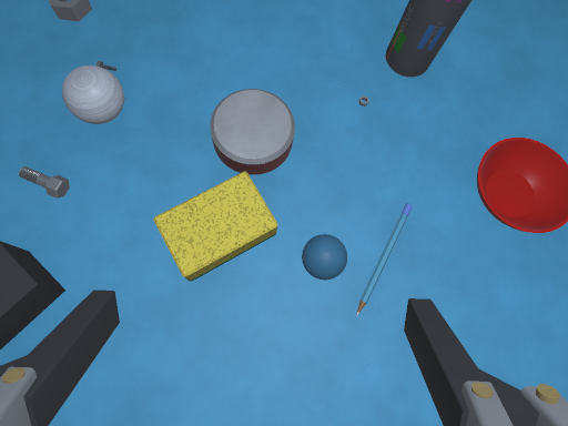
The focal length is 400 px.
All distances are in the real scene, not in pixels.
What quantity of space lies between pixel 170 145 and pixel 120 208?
82mm

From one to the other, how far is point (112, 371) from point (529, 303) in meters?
0.404

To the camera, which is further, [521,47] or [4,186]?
[521,47]

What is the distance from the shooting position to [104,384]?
0.352 metres

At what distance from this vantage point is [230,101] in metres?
0.402

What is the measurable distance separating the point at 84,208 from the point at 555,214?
474 mm

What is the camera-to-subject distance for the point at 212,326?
37.2cm

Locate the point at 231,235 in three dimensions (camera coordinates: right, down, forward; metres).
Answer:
(-0.048, 0.021, 0.362)

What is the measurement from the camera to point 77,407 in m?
0.346

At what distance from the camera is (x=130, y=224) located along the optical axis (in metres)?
0.395

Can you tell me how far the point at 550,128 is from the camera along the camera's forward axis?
45.9 centimetres

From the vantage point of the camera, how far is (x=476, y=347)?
38.2cm

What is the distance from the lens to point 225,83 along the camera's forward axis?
1.470 feet

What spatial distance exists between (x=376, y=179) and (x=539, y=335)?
0.722 ft

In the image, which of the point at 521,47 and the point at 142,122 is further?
the point at 521,47

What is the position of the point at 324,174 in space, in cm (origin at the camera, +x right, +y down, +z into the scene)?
(4.3, -4.1, 42.4)

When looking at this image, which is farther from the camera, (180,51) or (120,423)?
(180,51)

